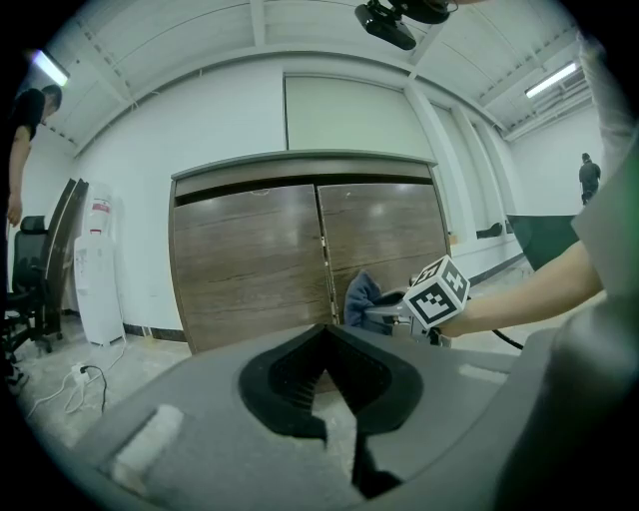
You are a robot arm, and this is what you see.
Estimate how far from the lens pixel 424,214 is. approx. 0.370m
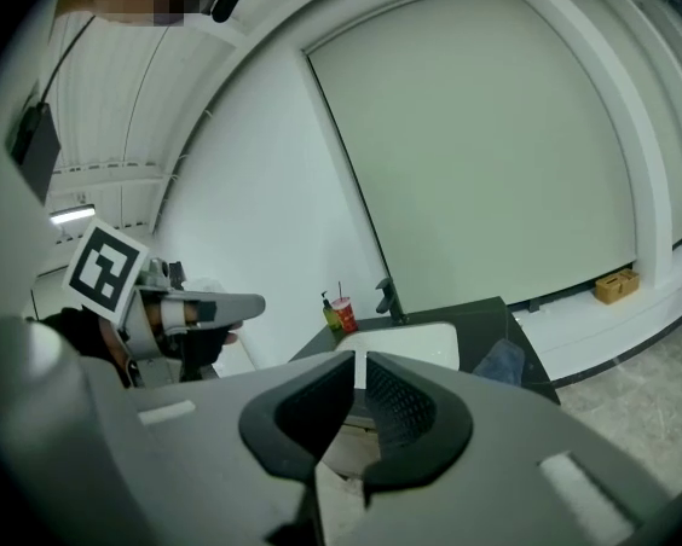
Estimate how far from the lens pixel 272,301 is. approx. 1.270m
